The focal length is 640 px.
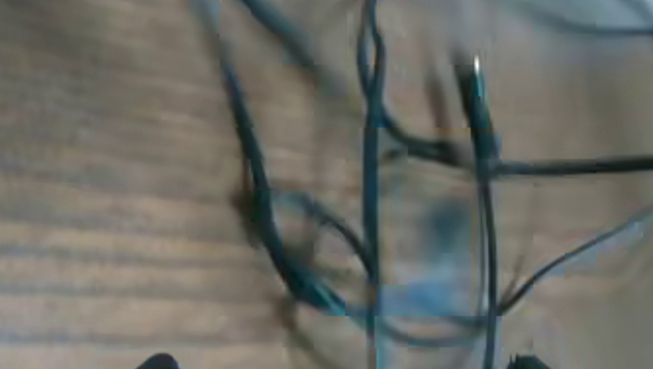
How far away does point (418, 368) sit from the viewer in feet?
0.993

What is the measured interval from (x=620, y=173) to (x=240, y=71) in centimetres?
39.9

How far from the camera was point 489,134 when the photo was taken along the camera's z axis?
1.227 ft

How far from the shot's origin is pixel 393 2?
320 millimetres

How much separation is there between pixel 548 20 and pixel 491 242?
0.620 feet

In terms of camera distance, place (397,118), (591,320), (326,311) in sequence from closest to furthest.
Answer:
(326,311) → (397,118) → (591,320)

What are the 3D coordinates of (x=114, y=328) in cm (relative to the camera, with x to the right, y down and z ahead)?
(-6.4, 4.4, 19.8)

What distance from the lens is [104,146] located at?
0.662 feet

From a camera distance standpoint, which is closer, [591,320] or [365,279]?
[365,279]

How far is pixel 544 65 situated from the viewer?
1.441ft

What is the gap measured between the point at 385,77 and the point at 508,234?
0.438 feet

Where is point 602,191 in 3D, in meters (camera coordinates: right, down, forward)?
(0.217, 0.005, 0.492)

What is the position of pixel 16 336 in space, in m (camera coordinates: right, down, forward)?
(-0.085, 0.041, 0.178)

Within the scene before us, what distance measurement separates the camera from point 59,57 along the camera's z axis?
0.194 m

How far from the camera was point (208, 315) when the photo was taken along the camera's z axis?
0.223 metres

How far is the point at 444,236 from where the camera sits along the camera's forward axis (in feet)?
1.080

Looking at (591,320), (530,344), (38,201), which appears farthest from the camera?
(591,320)

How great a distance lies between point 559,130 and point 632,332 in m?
0.185

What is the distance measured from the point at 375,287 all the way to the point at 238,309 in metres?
0.077

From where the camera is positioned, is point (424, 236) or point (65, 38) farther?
point (424, 236)

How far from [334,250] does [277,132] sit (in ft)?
0.183

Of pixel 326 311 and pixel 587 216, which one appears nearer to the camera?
pixel 326 311

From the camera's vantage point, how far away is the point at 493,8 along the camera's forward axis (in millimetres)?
395
